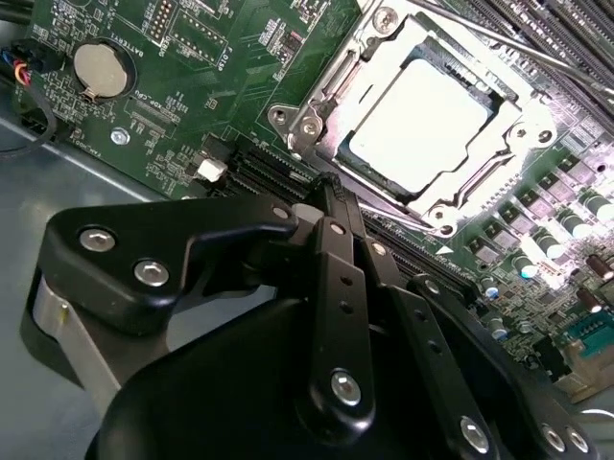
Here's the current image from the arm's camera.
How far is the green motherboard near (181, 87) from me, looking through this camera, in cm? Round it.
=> About 15 cm.
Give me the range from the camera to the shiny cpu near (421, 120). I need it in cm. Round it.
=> About 15 cm.
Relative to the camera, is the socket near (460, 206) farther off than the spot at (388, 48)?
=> Yes.
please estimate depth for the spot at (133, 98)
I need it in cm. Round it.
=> About 16 cm.
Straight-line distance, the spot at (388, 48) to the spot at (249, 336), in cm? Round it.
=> About 11 cm.
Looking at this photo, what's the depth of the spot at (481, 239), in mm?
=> About 183 mm.
